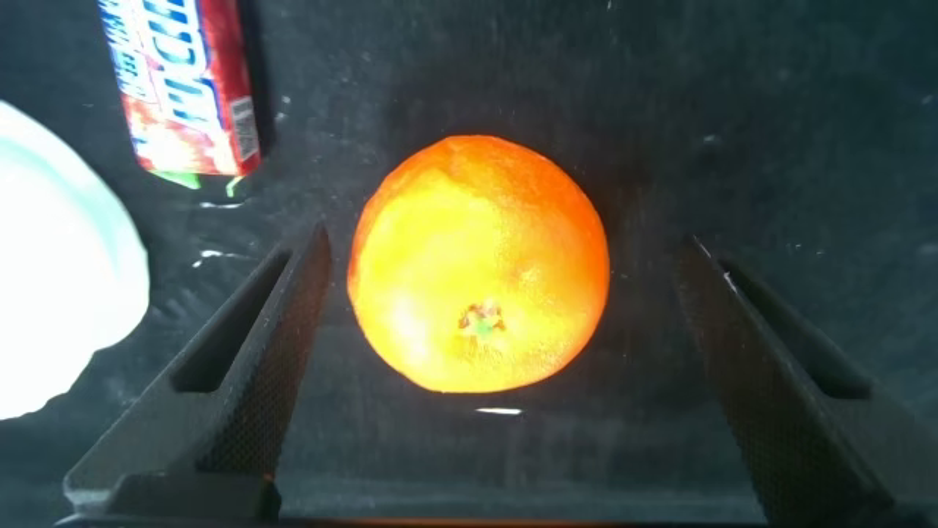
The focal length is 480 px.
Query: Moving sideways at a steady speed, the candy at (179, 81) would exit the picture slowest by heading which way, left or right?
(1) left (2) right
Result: (2)
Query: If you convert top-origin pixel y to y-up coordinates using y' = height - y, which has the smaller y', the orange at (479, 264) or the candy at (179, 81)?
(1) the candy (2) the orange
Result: (2)
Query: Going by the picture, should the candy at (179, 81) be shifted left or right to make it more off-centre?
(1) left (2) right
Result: (1)
